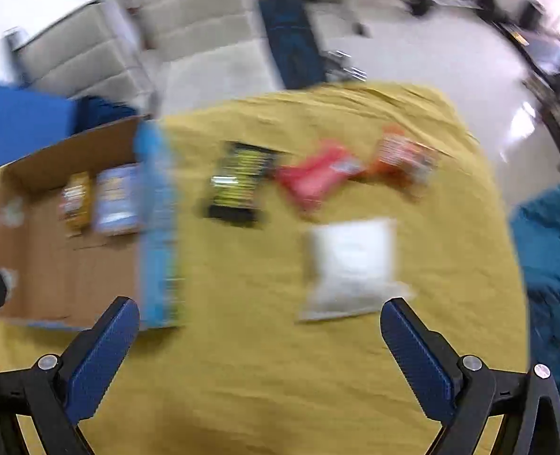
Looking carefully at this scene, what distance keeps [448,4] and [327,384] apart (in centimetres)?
277.7

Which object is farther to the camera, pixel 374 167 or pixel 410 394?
pixel 374 167

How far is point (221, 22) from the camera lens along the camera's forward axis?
870 mm

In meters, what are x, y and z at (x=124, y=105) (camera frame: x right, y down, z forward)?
(-0.558, -0.440, 0.880)

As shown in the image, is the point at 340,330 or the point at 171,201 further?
the point at 171,201

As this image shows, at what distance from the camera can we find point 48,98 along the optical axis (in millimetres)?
678

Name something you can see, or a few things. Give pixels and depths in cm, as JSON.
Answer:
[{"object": "orange packet", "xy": [400, 159], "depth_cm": 36.8}, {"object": "white pouch", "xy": [351, 268], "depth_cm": 32.2}, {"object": "yellow panda snack bag", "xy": [75, 198], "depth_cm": 36.1}, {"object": "blue pack", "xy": [117, 198], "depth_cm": 36.7}, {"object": "red packet", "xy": [317, 177], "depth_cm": 38.5}, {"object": "open cardboard box", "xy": [24, 236], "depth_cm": 38.7}]

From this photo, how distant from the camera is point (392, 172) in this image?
39.3 centimetres

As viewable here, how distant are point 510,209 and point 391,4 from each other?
5.804 feet

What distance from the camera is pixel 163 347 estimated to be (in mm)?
343

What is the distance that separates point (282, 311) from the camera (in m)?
0.352

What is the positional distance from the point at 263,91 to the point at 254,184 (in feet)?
1.918

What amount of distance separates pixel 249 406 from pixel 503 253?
41.3 cm

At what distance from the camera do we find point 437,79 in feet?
4.543

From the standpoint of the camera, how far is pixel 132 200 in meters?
0.366

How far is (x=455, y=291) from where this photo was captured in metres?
0.334

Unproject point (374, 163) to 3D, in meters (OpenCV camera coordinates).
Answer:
(0.135, -0.089, 0.393)

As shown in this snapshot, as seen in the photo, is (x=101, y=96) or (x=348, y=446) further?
(x=101, y=96)
